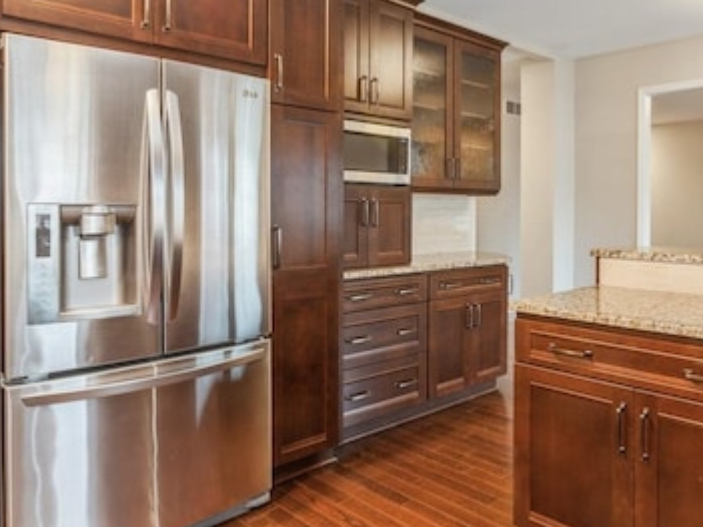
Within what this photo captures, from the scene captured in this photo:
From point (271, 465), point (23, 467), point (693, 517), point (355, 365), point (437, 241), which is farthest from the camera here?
point (437, 241)

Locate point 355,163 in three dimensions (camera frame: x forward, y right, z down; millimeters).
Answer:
(3456, 35, -593)

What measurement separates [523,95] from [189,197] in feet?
12.4

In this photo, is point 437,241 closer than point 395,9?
No

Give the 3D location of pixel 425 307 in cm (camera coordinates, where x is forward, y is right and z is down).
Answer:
(360, 46, 26)

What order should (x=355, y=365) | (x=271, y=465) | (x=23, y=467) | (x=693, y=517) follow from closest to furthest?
1. (x=693, y=517)
2. (x=23, y=467)
3. (x=271, y=465)
4. (x=355, y=365)

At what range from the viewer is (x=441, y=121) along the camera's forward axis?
3.98 m

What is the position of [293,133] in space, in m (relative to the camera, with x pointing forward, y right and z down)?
(2.77, -0.26, -0.61)

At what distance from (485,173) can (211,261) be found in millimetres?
2506

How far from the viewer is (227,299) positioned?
99.7 inches

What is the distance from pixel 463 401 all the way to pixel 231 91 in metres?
2.57

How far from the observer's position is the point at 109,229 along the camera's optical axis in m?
2.21

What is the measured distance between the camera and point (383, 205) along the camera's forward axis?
3535 mm

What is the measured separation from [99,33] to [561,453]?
222 centimetres

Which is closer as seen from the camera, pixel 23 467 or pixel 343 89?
pixel 23 467

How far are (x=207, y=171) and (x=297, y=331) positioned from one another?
2.86 feet

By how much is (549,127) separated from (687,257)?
9.94 feet

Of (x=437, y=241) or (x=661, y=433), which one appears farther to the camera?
(x=437, y=241)

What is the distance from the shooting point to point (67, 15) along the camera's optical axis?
2143mm

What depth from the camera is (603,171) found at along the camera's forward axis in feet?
16.0

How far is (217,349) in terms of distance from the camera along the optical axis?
2.53m

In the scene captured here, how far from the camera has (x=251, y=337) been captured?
263 centimetres

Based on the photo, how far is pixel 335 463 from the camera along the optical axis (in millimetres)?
3152
